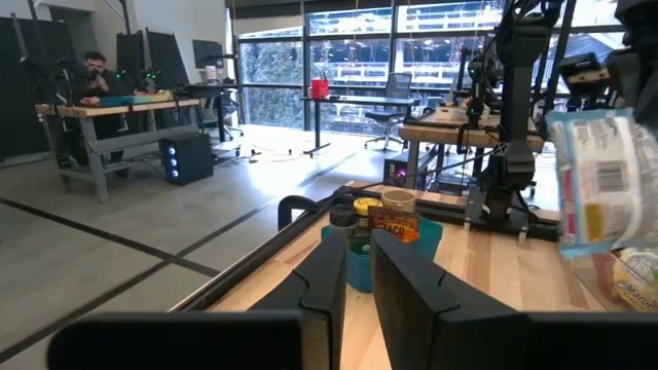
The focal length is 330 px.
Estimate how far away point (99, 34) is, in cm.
447.1
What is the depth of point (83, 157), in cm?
330.5
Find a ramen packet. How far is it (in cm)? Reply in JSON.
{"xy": [607, 148], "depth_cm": 32.8}
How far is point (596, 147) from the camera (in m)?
0.33
